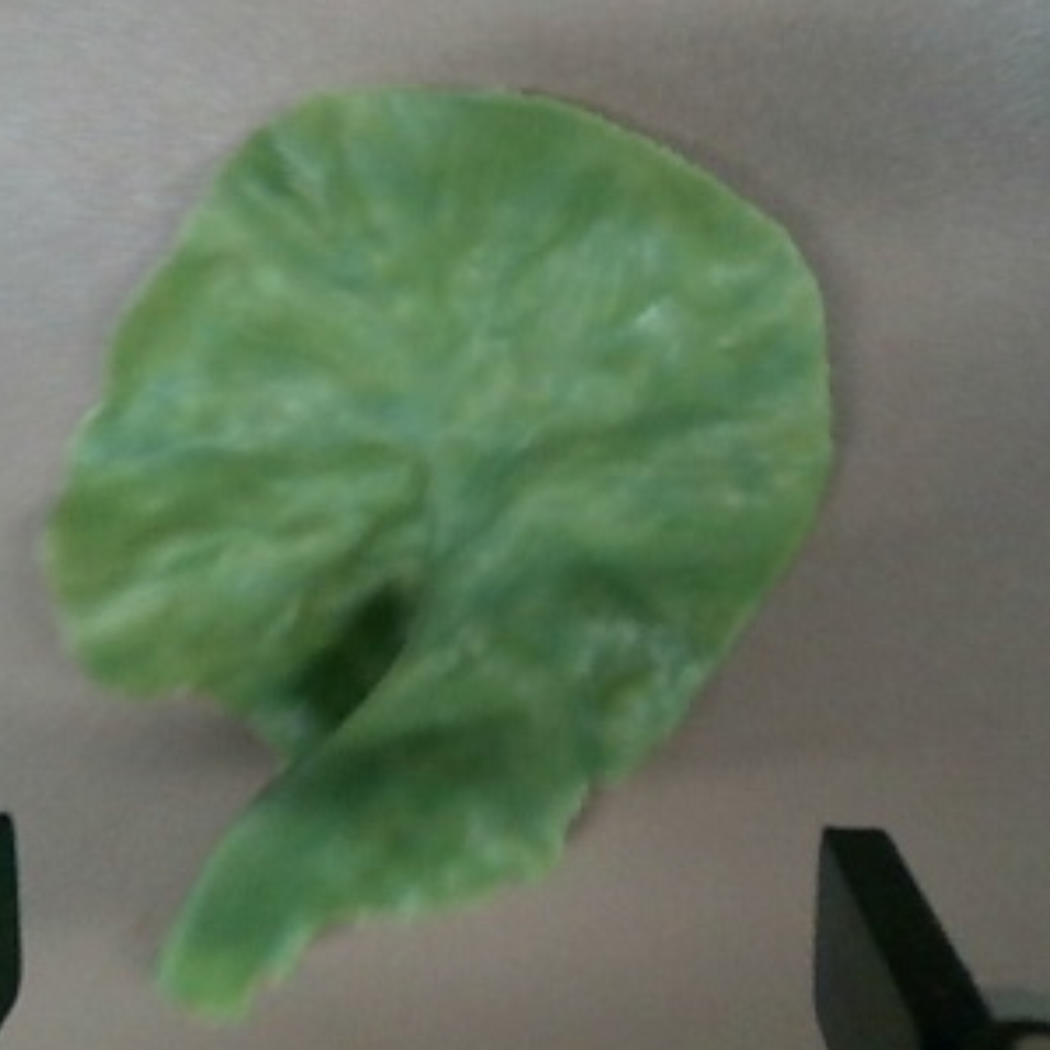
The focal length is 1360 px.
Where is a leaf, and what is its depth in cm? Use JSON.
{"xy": [449, 460], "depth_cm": 20.5}
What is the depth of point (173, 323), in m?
0.203
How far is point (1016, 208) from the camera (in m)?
0.204
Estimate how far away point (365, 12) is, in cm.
19.8
